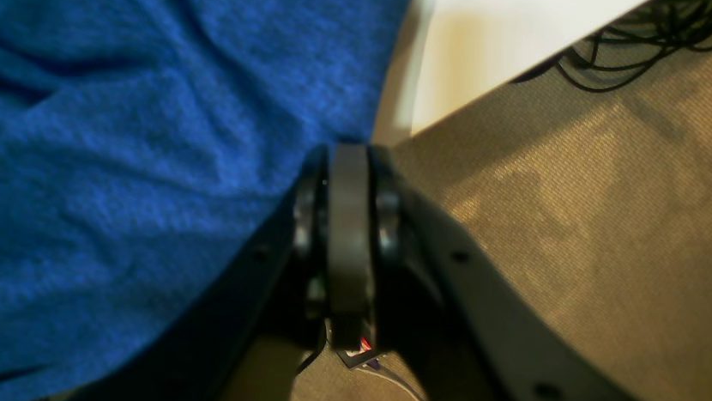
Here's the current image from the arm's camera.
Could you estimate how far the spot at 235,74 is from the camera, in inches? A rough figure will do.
Around 5 in.

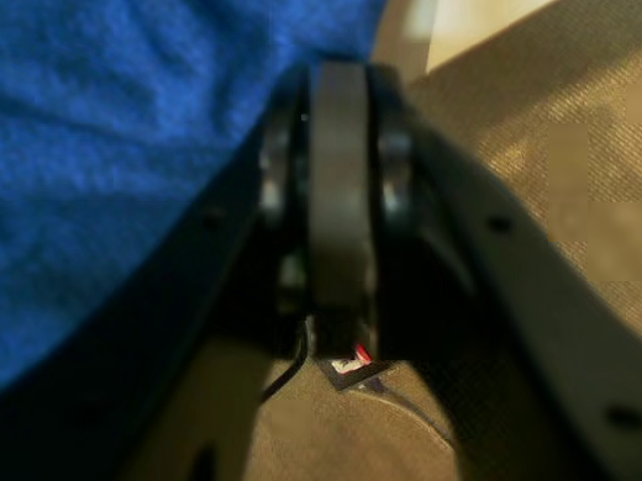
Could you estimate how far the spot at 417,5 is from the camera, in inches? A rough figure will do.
Around 5 in.

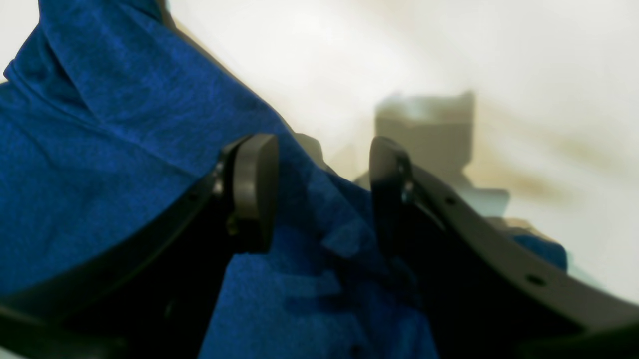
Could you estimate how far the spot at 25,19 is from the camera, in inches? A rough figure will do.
Around 5 in.

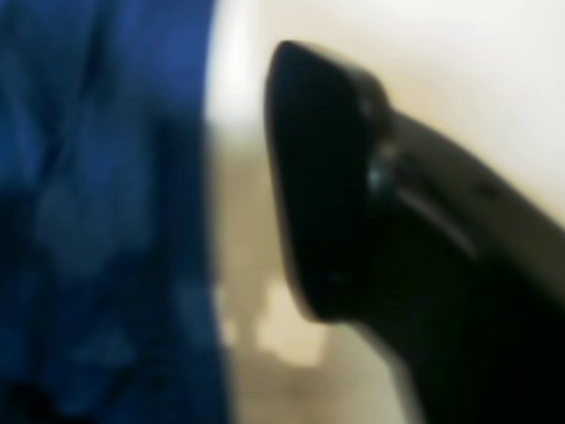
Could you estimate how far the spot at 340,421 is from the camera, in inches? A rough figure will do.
Around 7 in.

